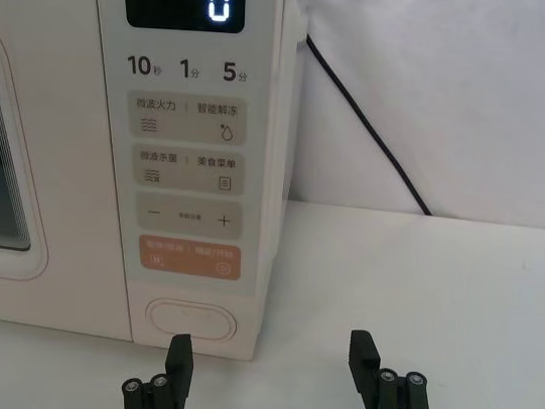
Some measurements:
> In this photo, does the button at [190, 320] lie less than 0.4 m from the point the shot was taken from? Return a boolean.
True
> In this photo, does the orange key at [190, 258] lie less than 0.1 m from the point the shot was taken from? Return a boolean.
False
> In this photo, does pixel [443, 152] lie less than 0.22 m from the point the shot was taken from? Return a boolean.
False
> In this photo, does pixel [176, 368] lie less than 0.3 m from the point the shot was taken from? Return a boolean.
True
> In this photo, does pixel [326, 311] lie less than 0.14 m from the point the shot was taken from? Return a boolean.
False
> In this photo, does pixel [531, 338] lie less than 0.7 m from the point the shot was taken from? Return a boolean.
True
